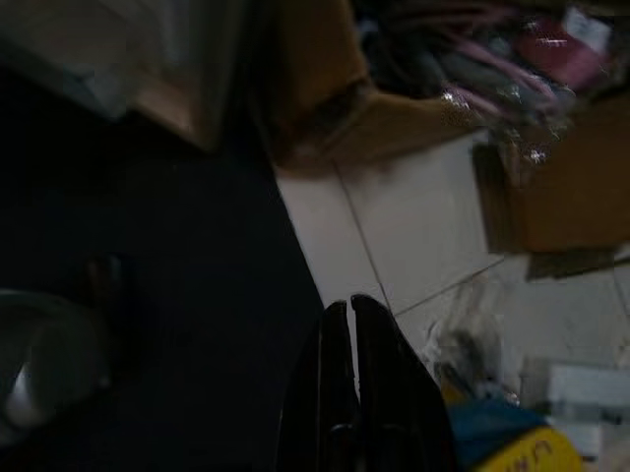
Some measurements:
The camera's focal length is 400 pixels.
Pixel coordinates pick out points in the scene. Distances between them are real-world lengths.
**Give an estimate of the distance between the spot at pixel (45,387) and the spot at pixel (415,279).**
58.2 cm.

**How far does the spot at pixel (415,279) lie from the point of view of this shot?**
72.4 cm.

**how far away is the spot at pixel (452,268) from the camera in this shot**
74.1 cm.

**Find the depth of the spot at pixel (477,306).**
73.6 cm.

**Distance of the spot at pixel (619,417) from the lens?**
72.3 cm.

